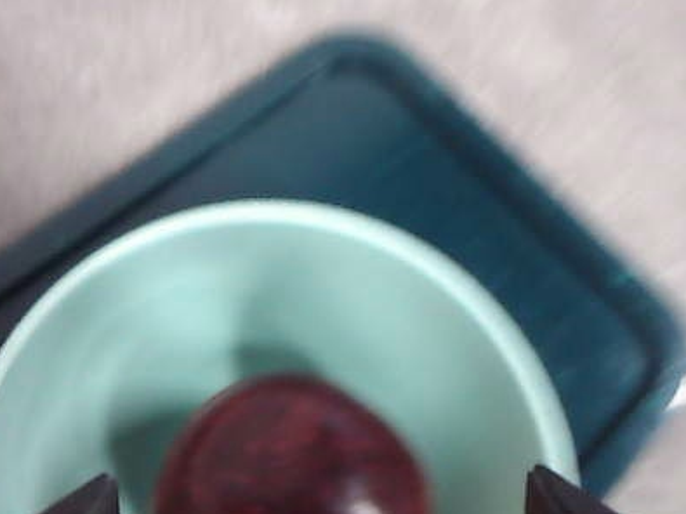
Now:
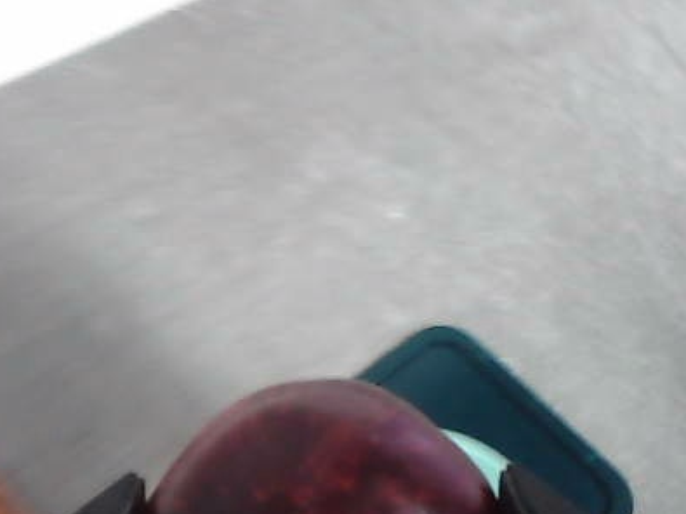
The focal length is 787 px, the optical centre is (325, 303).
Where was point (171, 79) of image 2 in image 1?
out of view
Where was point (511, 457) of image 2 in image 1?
[482, 277]
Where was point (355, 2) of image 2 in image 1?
out of view
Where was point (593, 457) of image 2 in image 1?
[627, 274]
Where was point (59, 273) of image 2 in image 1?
out of view
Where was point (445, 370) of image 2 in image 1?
[362, 117]
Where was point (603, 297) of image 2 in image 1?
out of view
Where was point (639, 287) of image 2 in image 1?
out of view
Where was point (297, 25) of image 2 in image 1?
out of view
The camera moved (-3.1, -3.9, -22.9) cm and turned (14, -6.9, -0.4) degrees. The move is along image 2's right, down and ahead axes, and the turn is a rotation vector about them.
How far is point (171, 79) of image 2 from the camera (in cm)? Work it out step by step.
In image 1: out of view, so can't triangulate
Depth by eye ≈ 62.3 cm
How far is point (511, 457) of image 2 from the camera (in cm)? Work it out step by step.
In image 1: (482, 277)
Lens distortion: small
Without the rotation = (482, 277) rotated by (-14, 6.9, 0.4) degrees = (588, 476)
Shift in x = 588 − 511 = 77 px
Pixels from centre = 588 − 325 = 263 px
Depth = (focal length × move right − pixels from centre × move ahead) ÷ shift = (787 × (-3.1) − 263 × (-22.9)) ÷ 77 = (-2439.7 − (-6022.7)) ÷ 77 = 3583 ÷ 77 = 46.5 cm
